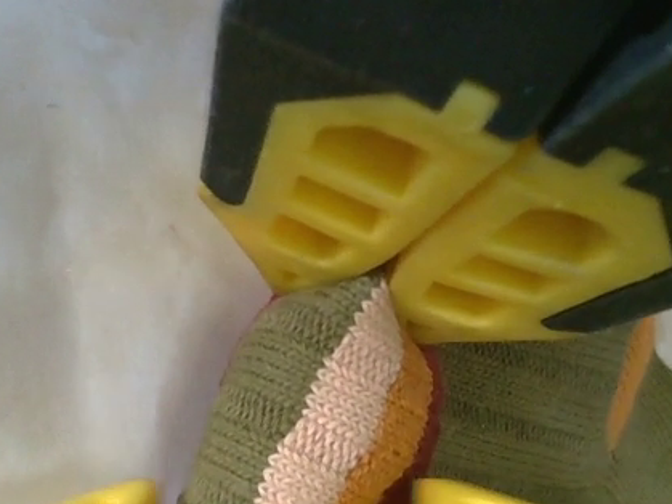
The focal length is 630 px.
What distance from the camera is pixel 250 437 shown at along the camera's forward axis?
0.079m

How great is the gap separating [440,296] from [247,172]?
0.099 feet

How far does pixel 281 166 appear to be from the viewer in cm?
6.1

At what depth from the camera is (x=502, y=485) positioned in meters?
0.126

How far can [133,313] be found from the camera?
0.100 meters

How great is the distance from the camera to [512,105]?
1.81 inches

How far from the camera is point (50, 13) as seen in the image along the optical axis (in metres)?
0.100

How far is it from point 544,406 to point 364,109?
97 mm

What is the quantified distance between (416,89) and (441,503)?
0.184 feet

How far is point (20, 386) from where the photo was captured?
0.291ft

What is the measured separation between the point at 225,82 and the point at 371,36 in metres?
0.015

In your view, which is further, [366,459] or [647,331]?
[647,331]

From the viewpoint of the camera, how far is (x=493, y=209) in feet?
0.196

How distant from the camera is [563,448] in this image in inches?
5.18

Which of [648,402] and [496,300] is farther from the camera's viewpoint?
[648,402]

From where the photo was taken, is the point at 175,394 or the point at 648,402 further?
the point at 648,402

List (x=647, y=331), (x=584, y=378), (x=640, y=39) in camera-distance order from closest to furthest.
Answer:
(x=640, y=39)
(x=584, y=378)
(x=647, y=331)

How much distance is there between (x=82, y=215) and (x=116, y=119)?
18mm

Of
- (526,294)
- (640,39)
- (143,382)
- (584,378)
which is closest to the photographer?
(640,39)

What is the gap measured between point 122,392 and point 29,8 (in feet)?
0.207

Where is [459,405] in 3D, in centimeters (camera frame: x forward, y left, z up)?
(12.1, -2.3, -2.9)

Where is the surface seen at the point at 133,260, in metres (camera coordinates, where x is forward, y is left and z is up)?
(0.102, 0.033, -0.001)

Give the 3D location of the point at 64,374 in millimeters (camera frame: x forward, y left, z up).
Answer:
(93, 41, -19)
